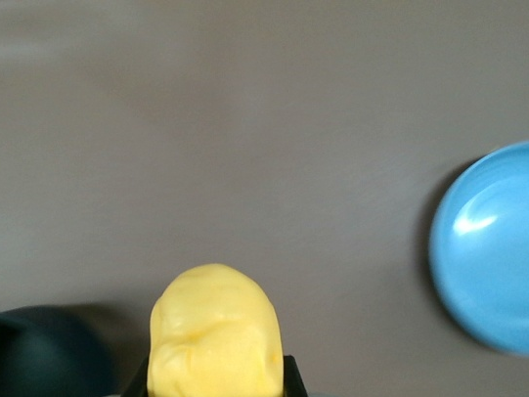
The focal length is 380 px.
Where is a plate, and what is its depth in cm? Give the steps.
Position in the image: (492, 229)
Edges: (491, 154), (491, 346)
Apparent span = 346 - 154 = 192 px
True span: about 18.3 cm
Depth = focal length * true span / apparent span = 380 * 18.3 / 192 = 36.2 cm
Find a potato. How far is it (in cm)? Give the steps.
Position in the image: (216, 349)
Edges: (149, 366), (282, 366)
Apparent span = 282 - 149 = 133 px
True span: about 4.9 cm
Depth = focal length * true span / apparent span = 380 * 4.9 / 133 = 14.0 cm
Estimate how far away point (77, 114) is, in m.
0.386
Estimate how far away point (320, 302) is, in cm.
37.2
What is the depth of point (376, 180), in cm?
37.6
